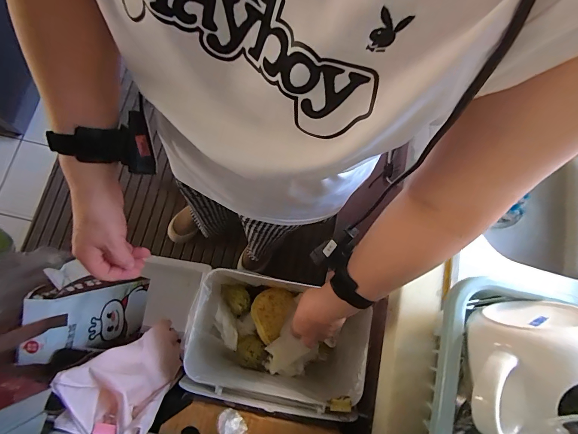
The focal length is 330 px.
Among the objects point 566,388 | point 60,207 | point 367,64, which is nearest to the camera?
point 367,64

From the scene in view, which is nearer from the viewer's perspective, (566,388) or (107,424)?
(566,388)

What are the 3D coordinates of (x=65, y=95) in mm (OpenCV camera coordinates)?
(-217, -117, 312)

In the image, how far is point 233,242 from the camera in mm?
1206

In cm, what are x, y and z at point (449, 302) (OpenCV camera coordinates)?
(15.7, 8.5, 32.6)

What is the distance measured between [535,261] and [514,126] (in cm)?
72.9

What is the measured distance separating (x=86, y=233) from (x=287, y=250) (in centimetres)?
94.9

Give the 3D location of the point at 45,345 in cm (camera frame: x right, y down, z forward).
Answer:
(-42.2, 22.3, 54.0)

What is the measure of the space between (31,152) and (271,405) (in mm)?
1338

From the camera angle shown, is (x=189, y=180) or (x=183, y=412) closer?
(x=183, y=412)

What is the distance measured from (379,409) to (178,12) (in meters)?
0.497

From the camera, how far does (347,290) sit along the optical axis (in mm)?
404

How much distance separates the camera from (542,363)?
0.889 ft

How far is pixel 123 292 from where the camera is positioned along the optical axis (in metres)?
0.690

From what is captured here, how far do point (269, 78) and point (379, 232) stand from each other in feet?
0.743

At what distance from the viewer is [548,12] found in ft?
0.478

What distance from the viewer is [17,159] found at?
3.981ft

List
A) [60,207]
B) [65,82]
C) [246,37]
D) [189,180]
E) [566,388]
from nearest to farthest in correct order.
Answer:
[246,37] → [566,388] → [65,82] → [189,180] → [60,207]

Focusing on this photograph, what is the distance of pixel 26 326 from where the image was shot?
1.666 feet

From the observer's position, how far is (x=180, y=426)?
1.427 ft

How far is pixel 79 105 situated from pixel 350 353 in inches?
20.18

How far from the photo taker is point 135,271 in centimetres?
41.0

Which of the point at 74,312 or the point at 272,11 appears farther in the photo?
the point at 74,312
